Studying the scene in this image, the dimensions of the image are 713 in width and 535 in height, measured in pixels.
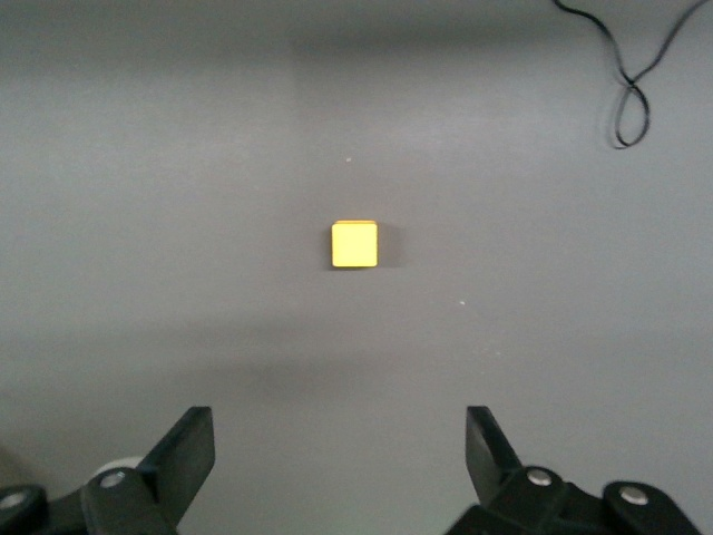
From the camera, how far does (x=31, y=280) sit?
573mm

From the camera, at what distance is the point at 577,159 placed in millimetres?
531

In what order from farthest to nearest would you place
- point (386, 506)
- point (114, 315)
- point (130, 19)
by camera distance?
1. point (386, 506)
2. point (114, 315)
3. point (130, 19)

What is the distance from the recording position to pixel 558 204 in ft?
1.78

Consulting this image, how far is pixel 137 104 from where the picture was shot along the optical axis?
0.53 meters

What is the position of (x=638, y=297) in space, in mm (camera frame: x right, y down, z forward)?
(367, 37, 562)

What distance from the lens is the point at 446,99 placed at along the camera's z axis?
522mm

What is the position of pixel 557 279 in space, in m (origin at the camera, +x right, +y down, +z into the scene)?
(0.258, 0.013, 0.560)

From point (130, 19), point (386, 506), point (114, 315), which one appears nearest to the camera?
point (130, 19)

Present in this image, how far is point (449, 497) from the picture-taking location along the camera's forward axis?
0.62m

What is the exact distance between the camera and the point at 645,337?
1.877 feet

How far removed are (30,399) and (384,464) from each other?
0.51 m

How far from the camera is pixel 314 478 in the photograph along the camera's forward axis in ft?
2.04

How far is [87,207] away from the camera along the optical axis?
55.4 centimetres

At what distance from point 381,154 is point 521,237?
208mm

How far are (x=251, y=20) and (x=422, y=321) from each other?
1.404ft

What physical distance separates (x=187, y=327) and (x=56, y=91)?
33.4 centimetres

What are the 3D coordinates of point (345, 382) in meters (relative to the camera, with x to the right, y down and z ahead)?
(-0.019, 0.156, 0.592)

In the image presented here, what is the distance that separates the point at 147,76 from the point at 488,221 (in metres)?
0.46

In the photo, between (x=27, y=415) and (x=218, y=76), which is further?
(x=27, y=415)

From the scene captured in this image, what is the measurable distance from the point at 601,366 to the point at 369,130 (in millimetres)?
440

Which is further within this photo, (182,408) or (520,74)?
(182,408)
